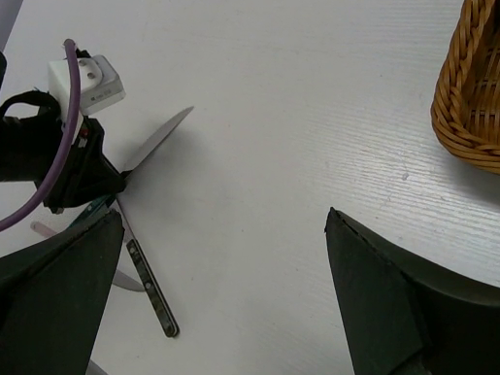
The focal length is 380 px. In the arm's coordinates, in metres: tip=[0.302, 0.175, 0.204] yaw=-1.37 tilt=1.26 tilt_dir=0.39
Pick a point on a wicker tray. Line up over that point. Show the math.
Wicker tray: pixel (490, 107)
Going straight down, the gripper lands at: (351, 260)
Error right in the picture ≈ 0.114 m
Error up in the picture ≈ 0.103 m
Picture right, in the arm's axes = (cos(yaw), sin(yaw)) = (cos(-1.37), sin(-1.37)) = (0.199, -0.980)
Picture up, in the arm's axes = (-sin(yaw), cos(yaw)) = (0.980, 0.199)
Move = error right × picture right + error up × picture up = 0.114 × (0.199, -0.980) + 0.103 × (0.980, 0.199) = (0.124, -0.091) m
New position = tip + move = (0.302, 0.175) + (0.124, -0.091) = (0.426, 0.084) m
Length of the move = √(0.124² + (-0.091)²) = 0.154 m
Lined up to begin with (within 0.02 m)? 0.154 ≥ 0.02, so no
